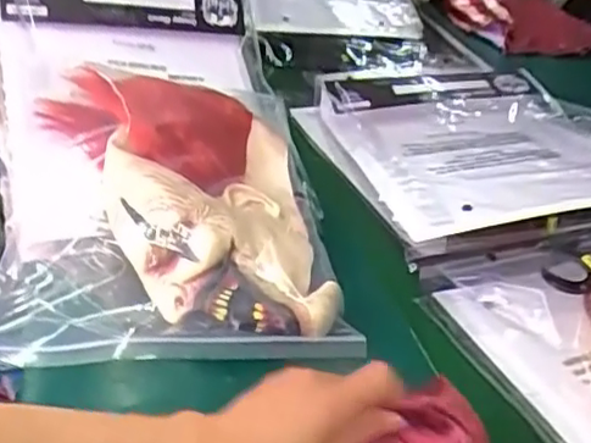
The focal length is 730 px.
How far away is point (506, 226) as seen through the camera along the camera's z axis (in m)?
0.721

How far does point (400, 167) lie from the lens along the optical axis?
2.802 ft

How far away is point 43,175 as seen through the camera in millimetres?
741

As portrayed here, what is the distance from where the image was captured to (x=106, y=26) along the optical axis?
2.896 feet

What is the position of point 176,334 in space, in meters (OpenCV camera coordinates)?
(-0.098, 0.093, 0.591)

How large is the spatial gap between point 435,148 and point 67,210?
430 mm

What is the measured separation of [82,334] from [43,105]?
28.8 cm

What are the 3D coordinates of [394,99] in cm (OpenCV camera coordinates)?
(13.1, -16.1, 99.0)

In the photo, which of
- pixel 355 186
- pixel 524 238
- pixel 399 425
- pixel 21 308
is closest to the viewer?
pixel 399 425

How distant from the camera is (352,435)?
47.1cm

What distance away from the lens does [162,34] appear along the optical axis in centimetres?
89.9

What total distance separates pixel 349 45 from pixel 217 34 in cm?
35.8

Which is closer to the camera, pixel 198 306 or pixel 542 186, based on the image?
pixel 198 306

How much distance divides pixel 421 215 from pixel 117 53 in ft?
1.336

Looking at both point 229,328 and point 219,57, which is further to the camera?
point 219,57

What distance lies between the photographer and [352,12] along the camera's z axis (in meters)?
1.267

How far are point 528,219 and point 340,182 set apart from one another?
0.804 ft

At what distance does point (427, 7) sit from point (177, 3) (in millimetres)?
714

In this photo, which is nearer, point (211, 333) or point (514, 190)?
point (211, 333)

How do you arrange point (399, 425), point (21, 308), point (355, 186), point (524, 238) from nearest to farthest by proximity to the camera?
1. point (399, 425)
2. point (21, 308)
3. point (524, 238)
4. point (355, 186)

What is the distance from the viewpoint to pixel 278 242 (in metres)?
0.683

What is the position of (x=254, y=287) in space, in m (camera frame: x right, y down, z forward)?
(-0.036, 0.058, 0.638)

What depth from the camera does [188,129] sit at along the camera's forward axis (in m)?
0.717
